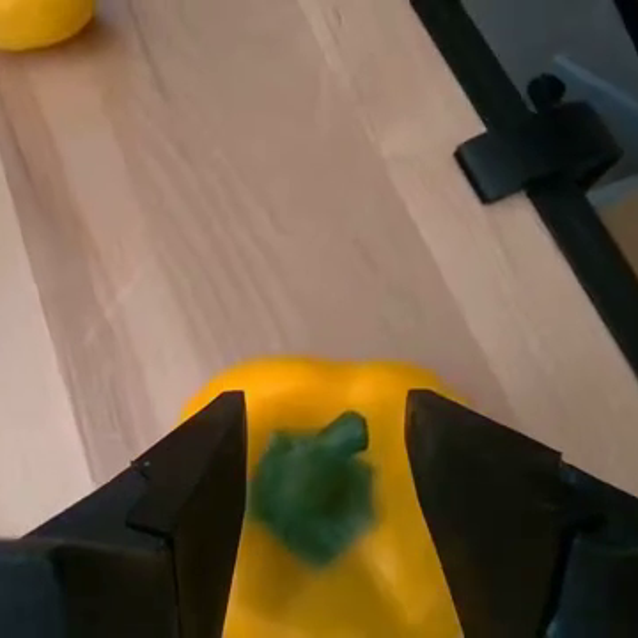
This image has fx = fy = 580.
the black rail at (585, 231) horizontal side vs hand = right
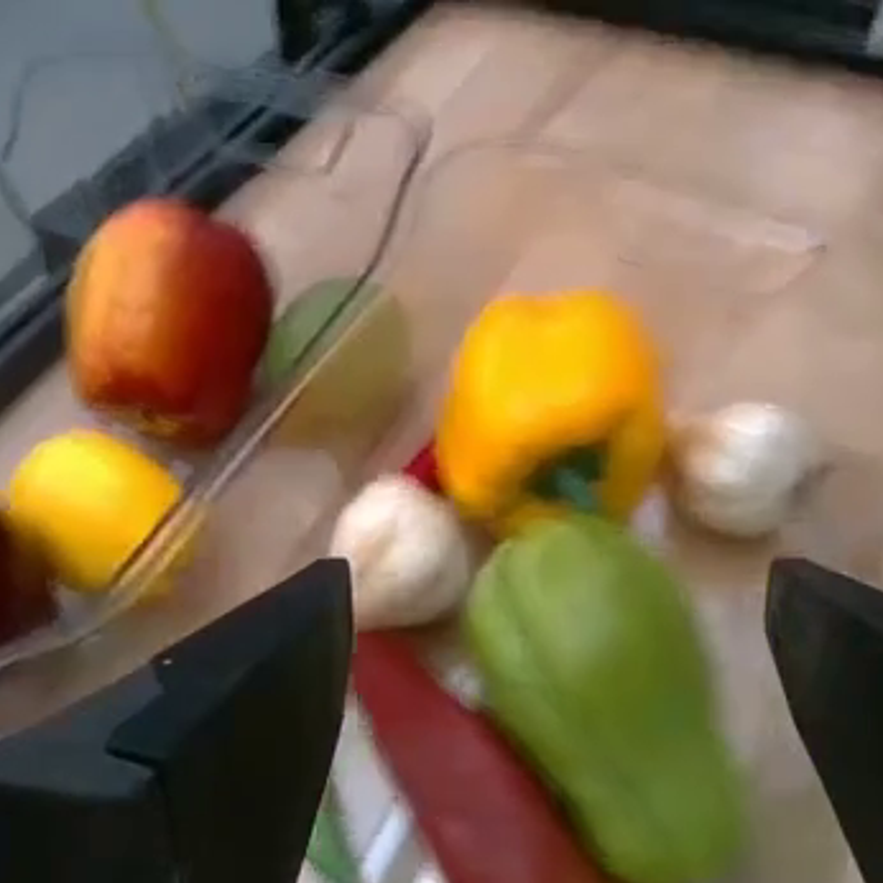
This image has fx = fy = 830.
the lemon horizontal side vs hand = left
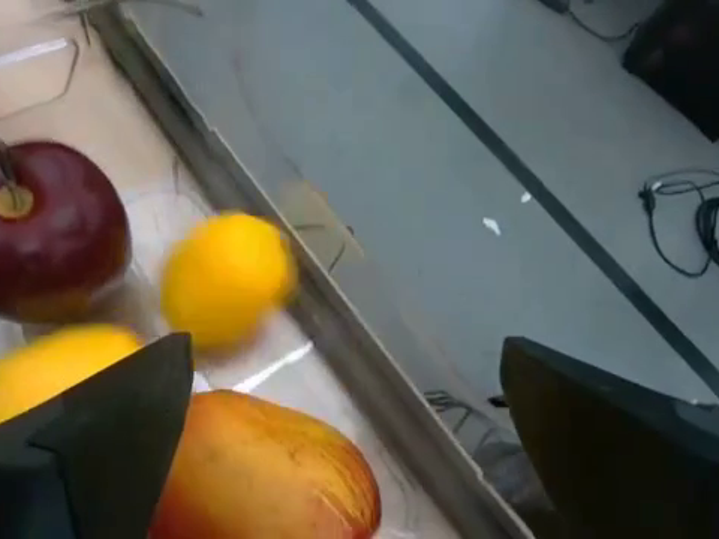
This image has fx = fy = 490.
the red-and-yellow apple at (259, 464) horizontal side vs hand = left
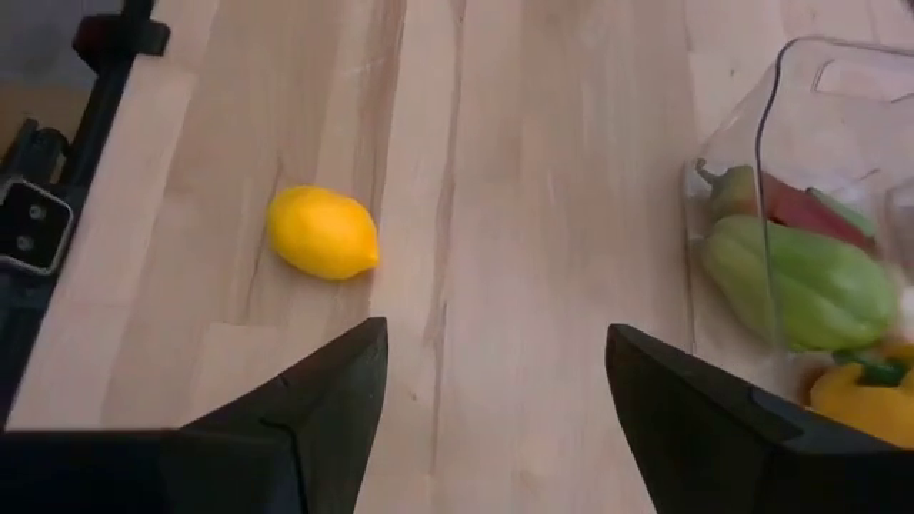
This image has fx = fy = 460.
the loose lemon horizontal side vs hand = left
